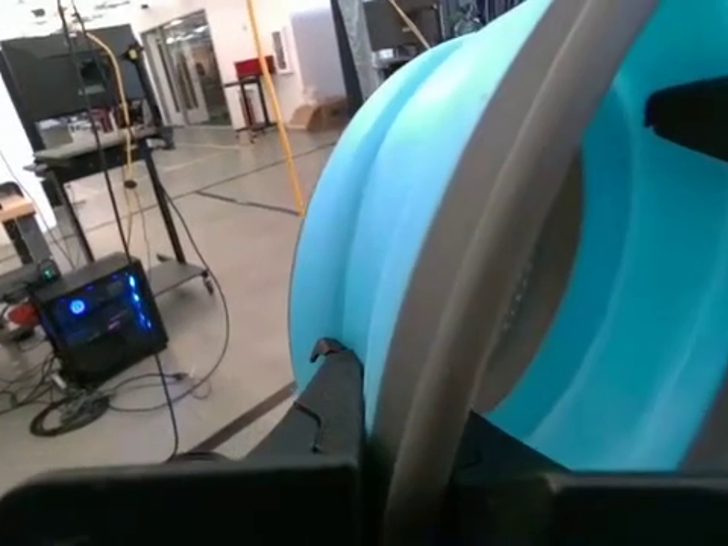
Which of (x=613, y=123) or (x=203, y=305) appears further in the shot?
(x=203, y=305)

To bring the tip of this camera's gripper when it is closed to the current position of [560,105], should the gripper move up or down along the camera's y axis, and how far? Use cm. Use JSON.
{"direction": "up", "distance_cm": 4.3}

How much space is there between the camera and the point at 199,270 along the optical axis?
9.764ft

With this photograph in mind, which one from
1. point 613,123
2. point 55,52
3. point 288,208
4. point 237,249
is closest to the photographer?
point 613,123

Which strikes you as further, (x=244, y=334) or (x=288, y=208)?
(x=288, y=208)

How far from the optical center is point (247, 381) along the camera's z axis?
6.872 feet

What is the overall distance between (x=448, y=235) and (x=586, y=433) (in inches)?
5.72

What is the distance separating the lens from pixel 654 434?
17.9cm

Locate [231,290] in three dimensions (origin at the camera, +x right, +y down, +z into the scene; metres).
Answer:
(-0.807, 0.105, 2.918)

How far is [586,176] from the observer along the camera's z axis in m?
0.178

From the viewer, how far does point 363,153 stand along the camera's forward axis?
131mm

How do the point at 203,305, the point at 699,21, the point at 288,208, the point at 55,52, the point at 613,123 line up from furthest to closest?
1. the point at 288,208
2. the point at 203,305
3. the point at 55,52
4. the point at 613,123
5. the point at 699,21

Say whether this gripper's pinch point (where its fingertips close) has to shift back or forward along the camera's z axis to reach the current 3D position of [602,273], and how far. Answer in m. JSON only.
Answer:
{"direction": "forward", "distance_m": 0.078}

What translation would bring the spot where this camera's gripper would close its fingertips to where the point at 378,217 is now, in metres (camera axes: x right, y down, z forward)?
(0.003, -0.033, 0.007)

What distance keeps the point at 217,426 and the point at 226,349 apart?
547 mm

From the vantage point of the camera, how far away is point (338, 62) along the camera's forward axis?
20.385ft

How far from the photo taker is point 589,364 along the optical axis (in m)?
0.191

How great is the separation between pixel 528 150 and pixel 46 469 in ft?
7.203

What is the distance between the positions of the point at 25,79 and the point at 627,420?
114.09 inches

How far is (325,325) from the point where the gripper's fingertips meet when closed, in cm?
1.9

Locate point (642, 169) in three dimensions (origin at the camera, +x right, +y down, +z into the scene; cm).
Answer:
(9.3, -3.5, 17.4)

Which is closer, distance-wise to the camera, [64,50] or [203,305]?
[64,50]

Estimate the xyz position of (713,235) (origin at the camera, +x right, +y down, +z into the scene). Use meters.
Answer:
(0.117, -0.012, 0.175)

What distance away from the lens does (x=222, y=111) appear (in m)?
5.932

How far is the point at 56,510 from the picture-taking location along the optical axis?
0.034m

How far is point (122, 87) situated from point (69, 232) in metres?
0.934

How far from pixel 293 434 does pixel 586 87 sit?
61 mm
